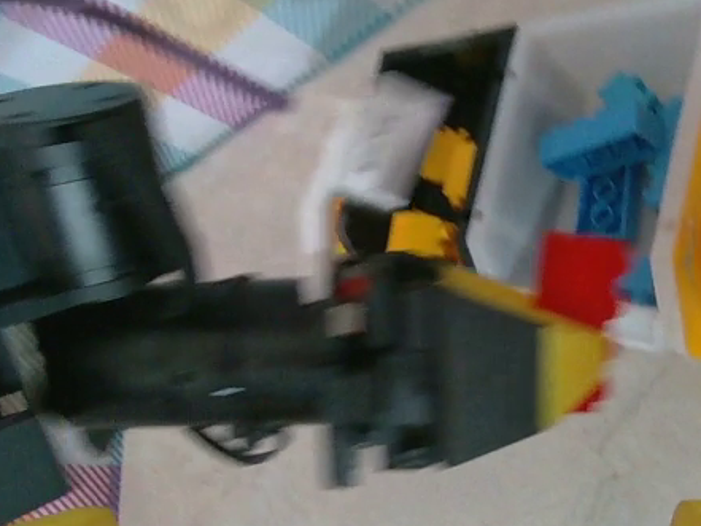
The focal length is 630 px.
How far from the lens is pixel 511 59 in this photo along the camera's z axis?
0.384 m

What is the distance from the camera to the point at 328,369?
20.2cm

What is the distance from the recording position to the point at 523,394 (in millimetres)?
195

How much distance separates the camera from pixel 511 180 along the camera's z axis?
0.377 m

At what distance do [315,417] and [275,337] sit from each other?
0.032 metres

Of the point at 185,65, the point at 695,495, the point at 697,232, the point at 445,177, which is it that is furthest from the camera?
the point at 185,65

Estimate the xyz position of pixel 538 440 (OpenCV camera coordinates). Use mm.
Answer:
(121, 115, 391)

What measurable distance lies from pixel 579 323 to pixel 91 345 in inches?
6.75

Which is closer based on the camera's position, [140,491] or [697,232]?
[697,232]

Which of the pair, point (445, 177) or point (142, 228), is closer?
point (142, 228)

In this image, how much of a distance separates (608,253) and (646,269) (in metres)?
0.143

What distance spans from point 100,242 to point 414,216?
279 millimetres

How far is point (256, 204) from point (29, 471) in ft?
1.706

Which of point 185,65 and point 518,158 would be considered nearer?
point 518,158

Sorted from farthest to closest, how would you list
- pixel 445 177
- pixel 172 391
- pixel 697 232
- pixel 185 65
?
1. pixel 185 65
2. pixel 445 177
3. pixel 697 232
4. pixel 172 391

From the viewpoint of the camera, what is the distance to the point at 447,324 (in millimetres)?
194

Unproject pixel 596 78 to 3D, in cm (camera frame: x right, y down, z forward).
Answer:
(15.6, -11.6, 39.2)

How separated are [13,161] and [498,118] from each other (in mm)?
276

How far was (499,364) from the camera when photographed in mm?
194

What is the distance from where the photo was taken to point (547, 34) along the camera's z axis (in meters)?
0.372

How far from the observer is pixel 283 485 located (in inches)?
21.82

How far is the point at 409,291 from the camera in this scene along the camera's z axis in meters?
0.202

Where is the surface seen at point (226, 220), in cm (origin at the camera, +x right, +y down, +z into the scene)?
(-14.3, -4.9, 73.7)
